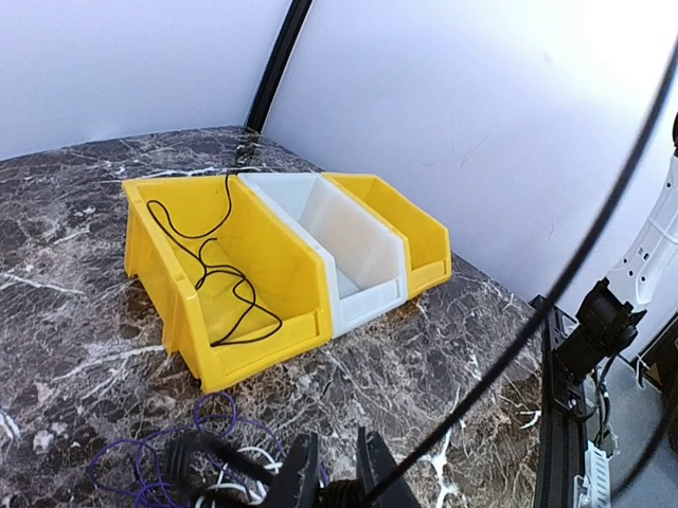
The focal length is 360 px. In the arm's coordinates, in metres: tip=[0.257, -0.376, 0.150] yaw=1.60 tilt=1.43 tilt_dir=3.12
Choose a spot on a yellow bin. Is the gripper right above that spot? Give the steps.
Yellow bin: pixel (283, 269)
Going straight down, the gripper lands: below the image
Gap right in the image ≈ -0.012 m
Gap up in the image ≈ 0.204 m
Image right, in the arm's axes = (cos(yaw), sin(yaw)) = (cos(1.60), sin(1.60)) = (-0.029, 1.000)
Image up, in the arm's axes = (-sin(yaw), cos(yaw)) = (-1.000, -0.029)
Move = gap right · image right + gap up · image up = -0.012 · (-0.029, 1.000) + 0.204 · (-1.000, -0.029) = (-0.204, -0.018) m
Target = tip + move = (0.257, -0.376) + (-0.204, -0.018) = (0.053, -0.394) m
Length of the move = √((-0.204)² + (-0.018)²) = 0.205 m
Lined up (within 0.02 m)? 0.205 ≥ 0.02, so no
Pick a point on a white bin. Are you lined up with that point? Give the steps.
White bin: pixel (361, 253)
Going straight down, the gripper lands: below the image
Gap right in the image ≈ 0.070 m
Gap up in the image ≈ 0.290 m
Image right, in the arm's axes = (cos(yaw), sin(yaw)) = (cos(1.60), sin(1.60)) = (-0.029, 1.000)
Image up, in the arm's axes = (-sin(yaw), cos(yaw)) = (-1.000, -0.029)
Move = gap right · image right + gap up · image up = 0.070 · (-0.029, 1.000) + 0.290 · (-1.000, -0.029) = (-0.292, 0.062) m
Target = tip + move = (0.257, -0.376) + (-0.292, 0.062) = (-0.035, -0.314) m
Length of the move = √((-0.292)² + 0.062²) = 0.299 m
Lined up (within 0.02 m)? 0.299 ≥ 0.02, so no
